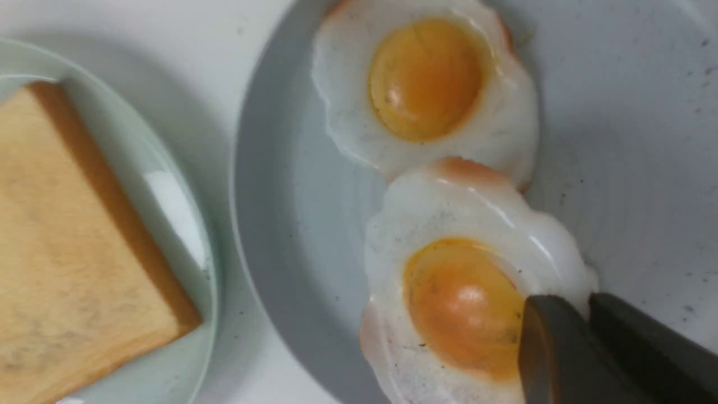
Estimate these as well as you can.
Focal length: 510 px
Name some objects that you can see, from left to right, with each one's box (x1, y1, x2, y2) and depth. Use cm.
- toasted bread slice: [0, 82, 201, 404]; 20.6 cm
- light green plate: [0, 39, 218, 404]; 21.2 cm
- gray plate: [233, 0, 718, 403]; 17.6 cm

